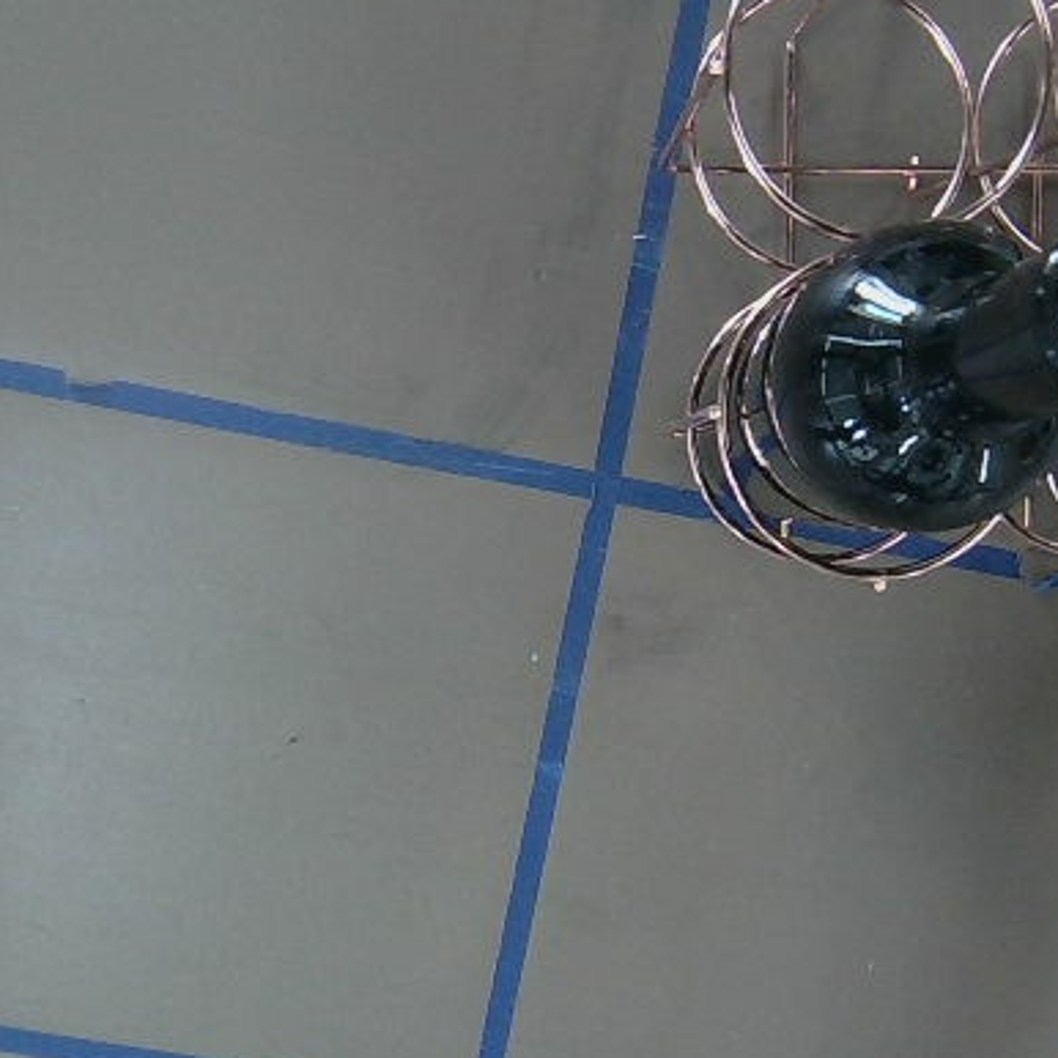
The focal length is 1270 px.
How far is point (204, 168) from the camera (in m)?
0.427
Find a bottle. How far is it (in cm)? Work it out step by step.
Pixel: (941, 354)
Edge pixels: (989, 232), (997, 511)
Apparent span = √((997 − 989)² + (511 − 232)²) = 279 px
Real span ≈ 6.2 cm
Distance = focal length × real span ÷ apparent span = 1270 × 6.2 ÷ 279 = 28.2 cm
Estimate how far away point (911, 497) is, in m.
0.287
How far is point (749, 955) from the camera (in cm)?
47.3
